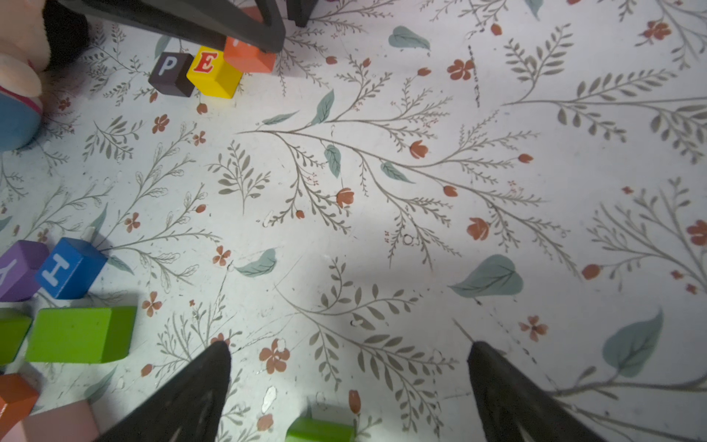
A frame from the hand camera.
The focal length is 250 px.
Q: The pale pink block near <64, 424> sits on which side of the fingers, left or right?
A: Left
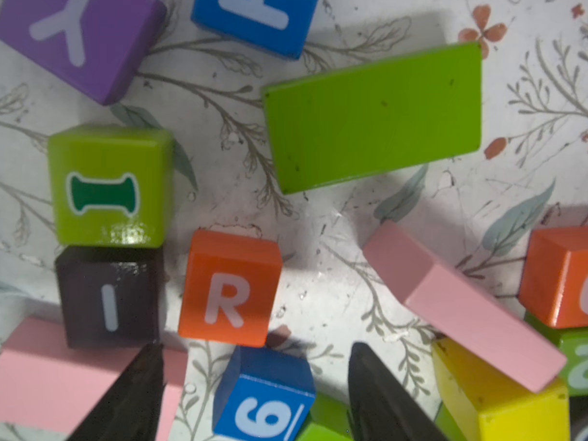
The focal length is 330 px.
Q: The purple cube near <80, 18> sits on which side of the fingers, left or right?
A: Left
